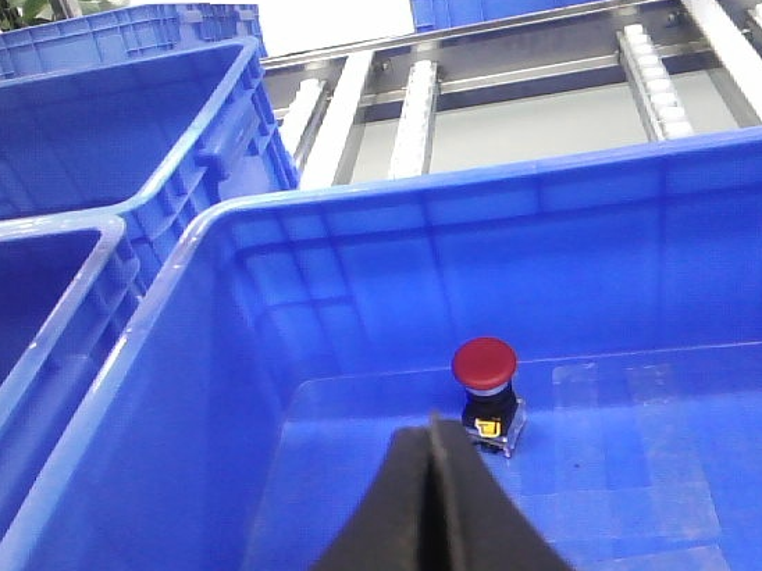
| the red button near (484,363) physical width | 3.8 cm |
